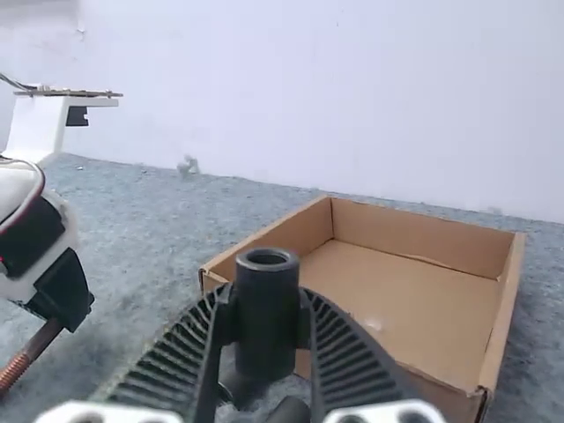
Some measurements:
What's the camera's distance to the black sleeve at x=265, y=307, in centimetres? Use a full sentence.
Measured from the camera, the black sleeve at x=265, y=307 is 11.5 cm away.
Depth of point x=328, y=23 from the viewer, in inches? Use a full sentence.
The estimated depth of point x=328, y=23 from the camera is 16.6 in.
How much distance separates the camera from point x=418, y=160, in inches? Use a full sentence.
In camera coordinates, point x=418, y=160 has a depth of 17.4 in.
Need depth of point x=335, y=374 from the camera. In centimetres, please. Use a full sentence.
Relative to the camera, point x=335, y=374 sits at a depth of 8.7 cm.
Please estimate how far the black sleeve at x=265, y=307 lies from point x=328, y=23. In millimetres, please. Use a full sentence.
The 3D distance between the black sleeve at x=265, y=307 and point x=328, y=23 comes to 386 mm.
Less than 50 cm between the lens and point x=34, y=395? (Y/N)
Y
